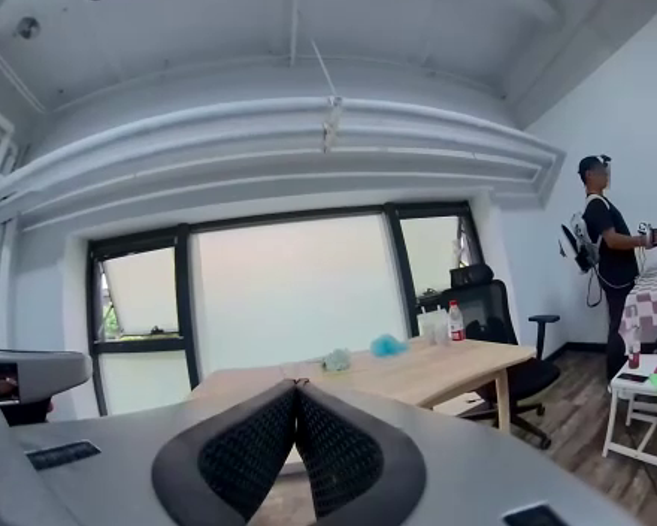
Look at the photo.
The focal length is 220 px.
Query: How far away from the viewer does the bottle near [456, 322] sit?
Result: 100.6 cm
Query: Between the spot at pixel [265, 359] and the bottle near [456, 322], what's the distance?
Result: 123.4 cm
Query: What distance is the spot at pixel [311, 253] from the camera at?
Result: 171.4 cm
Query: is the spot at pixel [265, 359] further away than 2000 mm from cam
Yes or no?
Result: no
